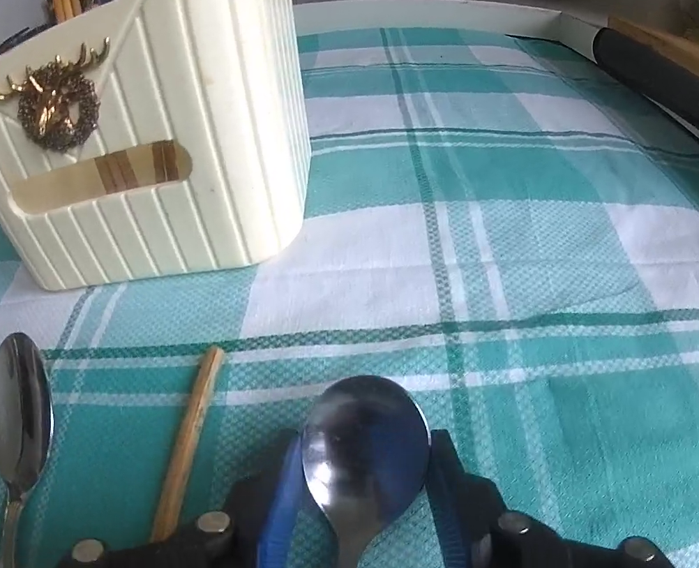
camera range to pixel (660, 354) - 136 millimeters
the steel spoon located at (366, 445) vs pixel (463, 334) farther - Pixel (463, 334)
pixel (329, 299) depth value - 171 millimeters
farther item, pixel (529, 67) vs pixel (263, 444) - Pixel (529, 67)
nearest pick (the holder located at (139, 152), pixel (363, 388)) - Pixel (363, 388)
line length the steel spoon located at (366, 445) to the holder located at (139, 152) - 131 millimeters
